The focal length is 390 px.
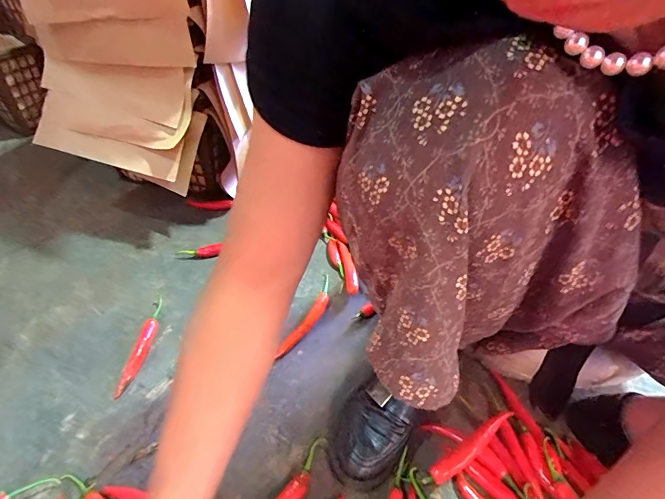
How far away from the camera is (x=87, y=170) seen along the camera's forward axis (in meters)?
0.85

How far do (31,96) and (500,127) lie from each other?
122.0 cm

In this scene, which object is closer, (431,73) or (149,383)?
(431,73)

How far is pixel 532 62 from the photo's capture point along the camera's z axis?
0.16m

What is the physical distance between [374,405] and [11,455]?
0.45 meters

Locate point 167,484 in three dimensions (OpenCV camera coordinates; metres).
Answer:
(-0.120, 0.170, 0.274)

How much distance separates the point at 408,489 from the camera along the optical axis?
0.45 meters

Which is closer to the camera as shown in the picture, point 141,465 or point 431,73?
point 431,73

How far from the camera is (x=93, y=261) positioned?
2.121 feet

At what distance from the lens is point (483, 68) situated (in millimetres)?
170

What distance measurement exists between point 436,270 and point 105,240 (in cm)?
70.2

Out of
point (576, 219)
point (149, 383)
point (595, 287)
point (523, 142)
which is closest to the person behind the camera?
point (523, 142)

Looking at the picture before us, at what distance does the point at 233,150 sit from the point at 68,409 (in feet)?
1.59

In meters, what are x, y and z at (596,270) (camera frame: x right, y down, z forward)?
(0.138, 0.011, 0.214)

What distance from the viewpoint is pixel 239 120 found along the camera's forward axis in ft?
2.27

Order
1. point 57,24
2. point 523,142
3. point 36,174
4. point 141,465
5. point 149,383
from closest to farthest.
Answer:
point 523,142
point 141,465
point 149,383
point 57,24
point 36,174

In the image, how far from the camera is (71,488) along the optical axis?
431 millimetres

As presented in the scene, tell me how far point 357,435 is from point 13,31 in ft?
4.17

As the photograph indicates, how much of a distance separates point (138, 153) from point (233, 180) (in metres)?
0.21

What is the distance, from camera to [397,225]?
0.20 meters

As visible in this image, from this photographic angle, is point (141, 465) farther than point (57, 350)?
No

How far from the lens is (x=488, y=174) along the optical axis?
17.0 cm

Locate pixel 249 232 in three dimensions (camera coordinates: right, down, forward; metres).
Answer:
(-0.059, -0.012, 0.270)
